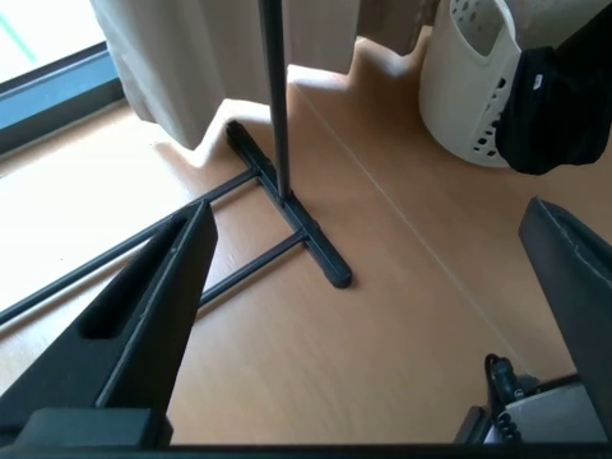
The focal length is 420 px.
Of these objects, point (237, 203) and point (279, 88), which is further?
point (237, 203)

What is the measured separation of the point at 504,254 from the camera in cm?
77.9

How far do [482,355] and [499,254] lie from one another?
197 millimetres

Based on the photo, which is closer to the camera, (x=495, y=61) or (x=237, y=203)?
(x=495, y=61)

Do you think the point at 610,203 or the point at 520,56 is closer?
the point at 520,56

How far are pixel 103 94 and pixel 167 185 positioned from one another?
230 mm

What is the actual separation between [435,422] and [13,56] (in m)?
1.005

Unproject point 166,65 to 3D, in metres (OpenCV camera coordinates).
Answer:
(-0.213, -0.251, 0.656)

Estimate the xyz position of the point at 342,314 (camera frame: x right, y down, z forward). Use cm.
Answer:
(6.4, 14.9, 73.4)

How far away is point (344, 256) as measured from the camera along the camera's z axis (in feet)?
2.535

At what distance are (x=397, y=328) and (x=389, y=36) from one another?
1.994 ft

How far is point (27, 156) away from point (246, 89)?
0.435m

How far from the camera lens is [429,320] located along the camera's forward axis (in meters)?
0.730

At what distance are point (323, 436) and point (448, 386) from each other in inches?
8.79

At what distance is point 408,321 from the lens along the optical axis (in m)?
0.729

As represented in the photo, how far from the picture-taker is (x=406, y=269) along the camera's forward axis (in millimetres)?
765

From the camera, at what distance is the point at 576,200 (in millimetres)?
829

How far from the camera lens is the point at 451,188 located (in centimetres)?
82.9

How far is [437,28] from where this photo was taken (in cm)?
68.9

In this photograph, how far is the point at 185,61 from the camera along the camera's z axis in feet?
2.237

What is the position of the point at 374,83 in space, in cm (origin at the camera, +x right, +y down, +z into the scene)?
(15.1, -32.5, 91.9)
